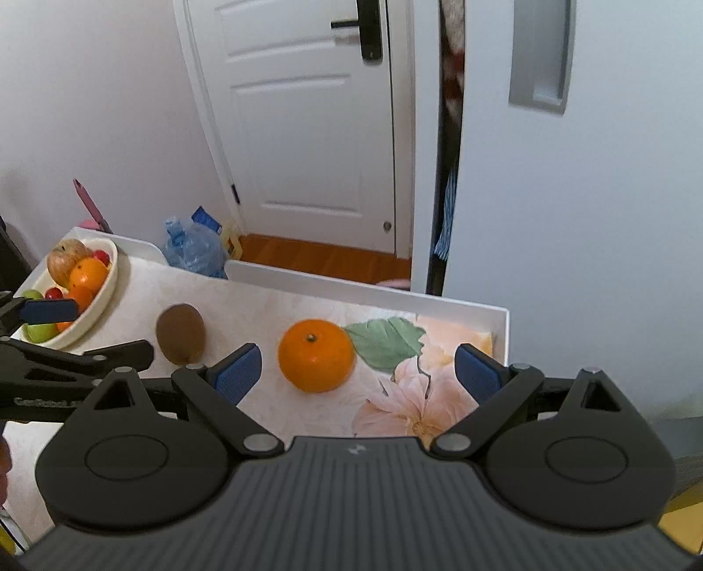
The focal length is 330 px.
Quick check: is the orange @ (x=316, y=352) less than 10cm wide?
yes
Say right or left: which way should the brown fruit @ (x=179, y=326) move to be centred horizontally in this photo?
right
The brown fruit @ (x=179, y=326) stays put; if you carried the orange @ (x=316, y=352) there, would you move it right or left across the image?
left
